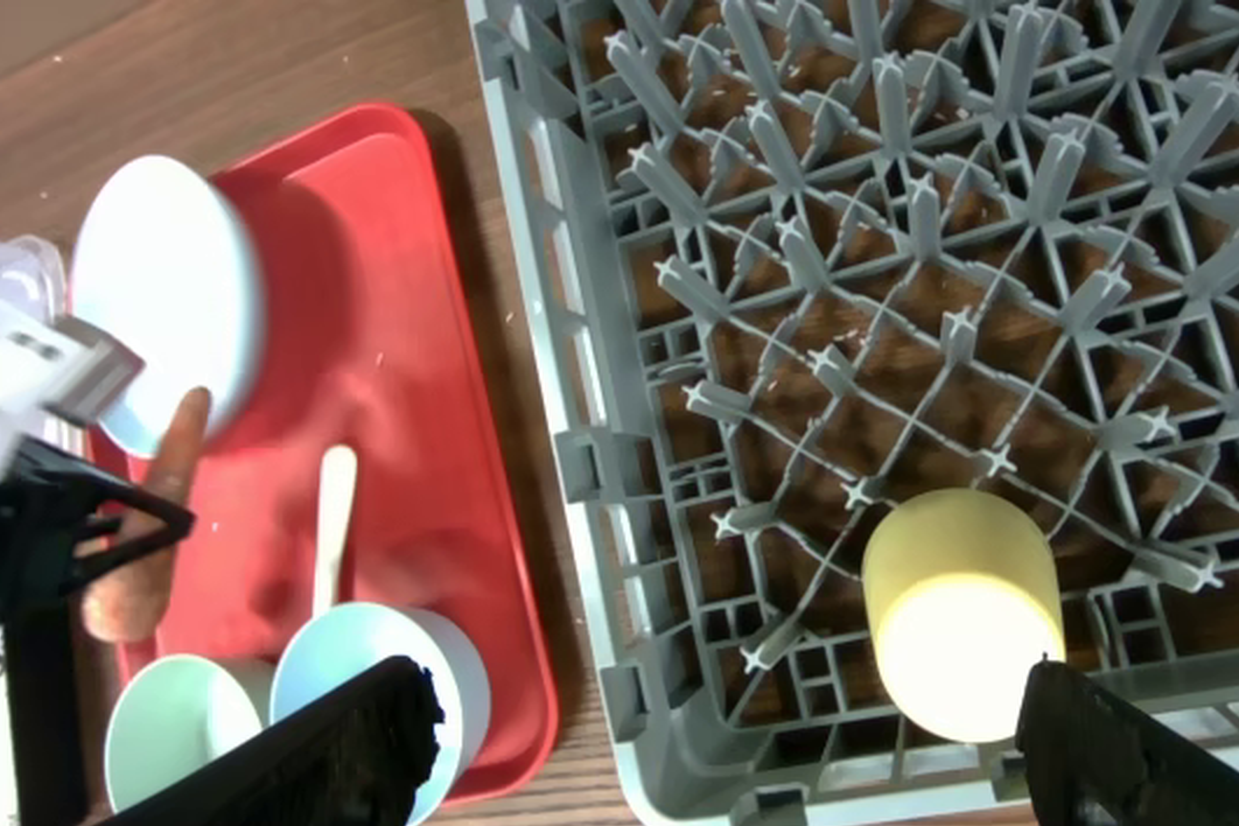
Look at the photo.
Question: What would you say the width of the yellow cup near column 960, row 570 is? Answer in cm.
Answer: 5.6cm

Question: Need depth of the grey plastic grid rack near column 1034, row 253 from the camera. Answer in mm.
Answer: 349mm

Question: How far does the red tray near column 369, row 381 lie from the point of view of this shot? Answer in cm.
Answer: 45.4cm

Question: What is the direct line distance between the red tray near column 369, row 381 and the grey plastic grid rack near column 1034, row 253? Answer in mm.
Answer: 376mm

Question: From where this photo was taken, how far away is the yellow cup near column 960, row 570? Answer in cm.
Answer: 23.1cm

